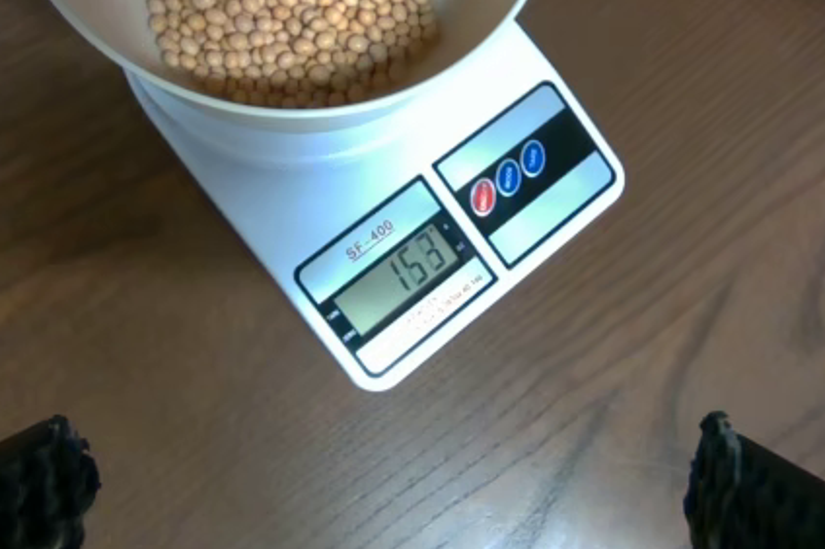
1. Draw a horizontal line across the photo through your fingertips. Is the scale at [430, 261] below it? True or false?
false
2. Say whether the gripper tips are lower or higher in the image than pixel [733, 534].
higher
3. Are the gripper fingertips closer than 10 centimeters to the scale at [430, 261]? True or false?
false
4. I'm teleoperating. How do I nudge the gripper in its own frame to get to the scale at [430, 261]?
right: 1.4 centimeters, down: 5.0 centimeters, forward: 16.1 centimeters
